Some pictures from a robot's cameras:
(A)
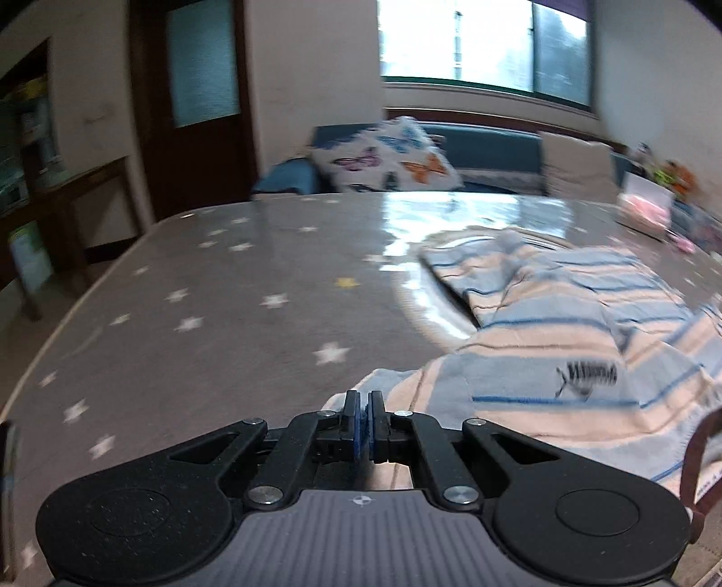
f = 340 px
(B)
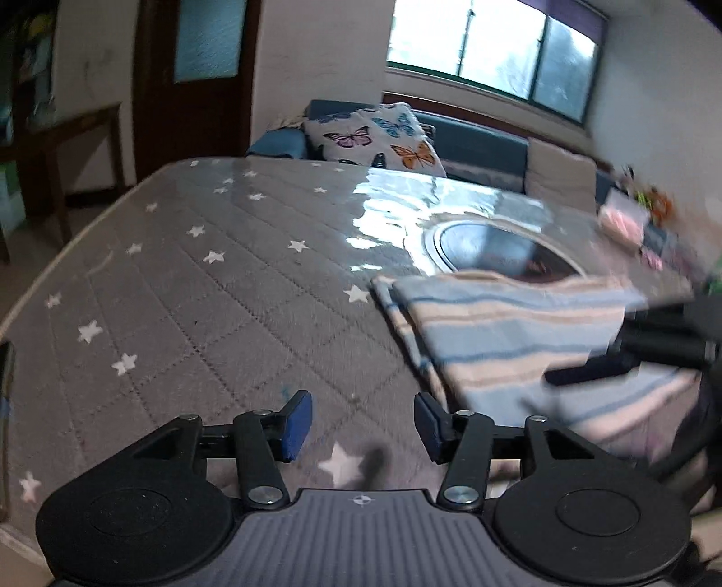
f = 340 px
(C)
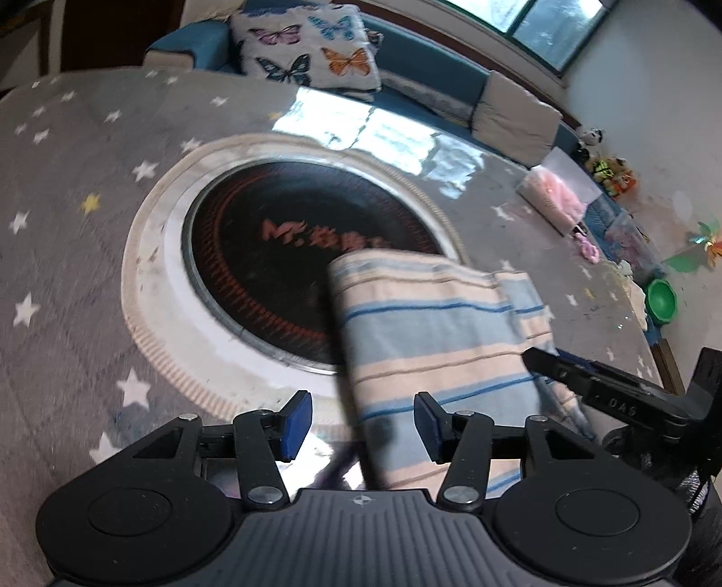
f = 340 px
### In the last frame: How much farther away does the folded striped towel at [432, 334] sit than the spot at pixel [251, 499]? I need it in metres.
0.164 m

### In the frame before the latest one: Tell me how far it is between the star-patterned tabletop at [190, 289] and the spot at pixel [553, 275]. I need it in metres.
0.436 m

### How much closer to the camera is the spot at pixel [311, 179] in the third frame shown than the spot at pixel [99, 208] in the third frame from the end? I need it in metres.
1.572 m

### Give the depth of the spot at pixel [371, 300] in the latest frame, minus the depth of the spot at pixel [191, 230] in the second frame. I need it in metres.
-0.132 m

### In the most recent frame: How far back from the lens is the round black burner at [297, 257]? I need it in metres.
0.255 m

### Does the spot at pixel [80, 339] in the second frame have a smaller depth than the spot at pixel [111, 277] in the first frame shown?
yes

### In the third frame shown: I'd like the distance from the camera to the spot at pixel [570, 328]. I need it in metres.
0.357 m

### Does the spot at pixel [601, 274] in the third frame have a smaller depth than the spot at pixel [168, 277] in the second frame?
no

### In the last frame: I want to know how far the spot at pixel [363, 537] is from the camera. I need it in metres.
0.050 m

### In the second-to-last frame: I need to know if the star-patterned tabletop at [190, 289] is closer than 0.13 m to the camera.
no

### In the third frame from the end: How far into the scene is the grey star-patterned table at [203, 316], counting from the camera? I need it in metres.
0.311 m

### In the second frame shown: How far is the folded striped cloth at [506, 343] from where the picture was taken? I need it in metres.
0.247 m

